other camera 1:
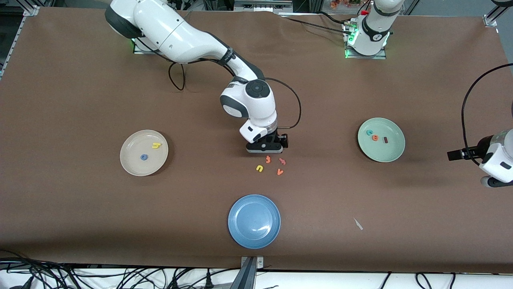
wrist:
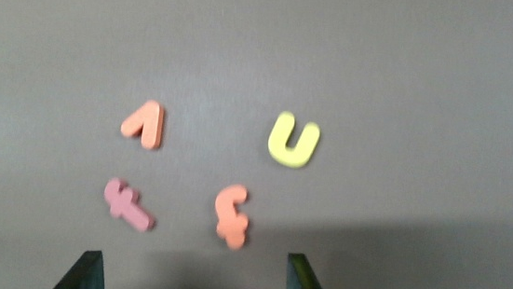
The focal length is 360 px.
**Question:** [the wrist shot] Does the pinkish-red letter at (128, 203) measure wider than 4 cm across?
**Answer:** No.

